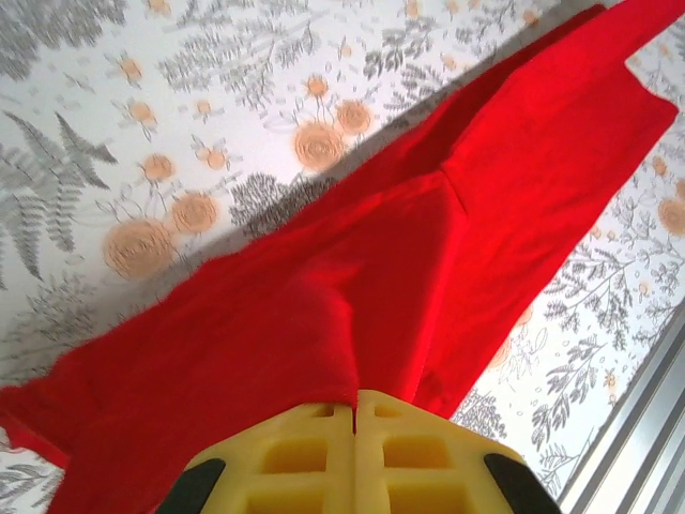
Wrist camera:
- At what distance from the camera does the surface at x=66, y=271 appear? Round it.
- 25 cm.
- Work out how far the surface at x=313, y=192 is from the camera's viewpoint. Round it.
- 31 cm.
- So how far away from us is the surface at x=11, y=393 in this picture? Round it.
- 21 cm.
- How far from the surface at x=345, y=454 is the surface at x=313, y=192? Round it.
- 26 cm.
